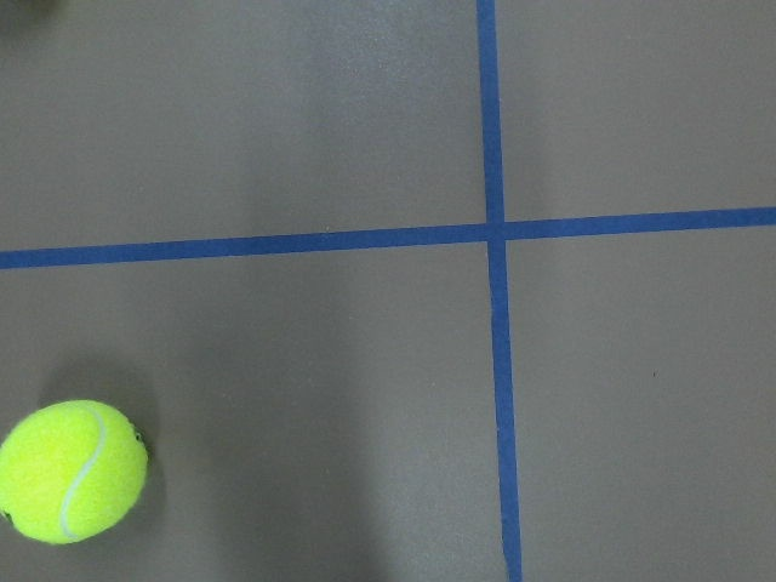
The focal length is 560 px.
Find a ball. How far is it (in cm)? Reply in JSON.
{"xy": [74, 460], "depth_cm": 25.9}
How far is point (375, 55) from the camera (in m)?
0.314
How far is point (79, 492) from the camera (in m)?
0.257
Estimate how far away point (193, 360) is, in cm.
31.8
